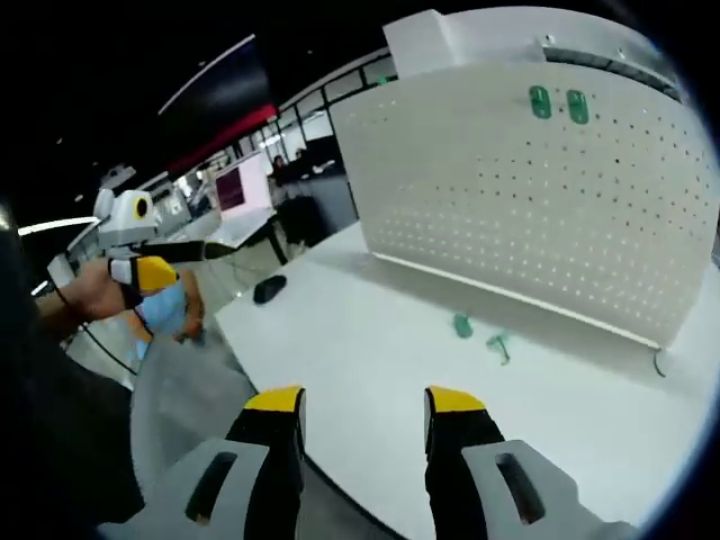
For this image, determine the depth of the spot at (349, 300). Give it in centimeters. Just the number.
46.3

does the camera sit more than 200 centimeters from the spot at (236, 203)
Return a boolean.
false

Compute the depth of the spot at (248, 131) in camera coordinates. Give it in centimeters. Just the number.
56.6

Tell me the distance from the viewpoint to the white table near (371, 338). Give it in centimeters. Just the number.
36.9

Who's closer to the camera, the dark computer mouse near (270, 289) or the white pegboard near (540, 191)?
white pegboard

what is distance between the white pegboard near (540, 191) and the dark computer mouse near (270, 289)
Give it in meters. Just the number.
0.563

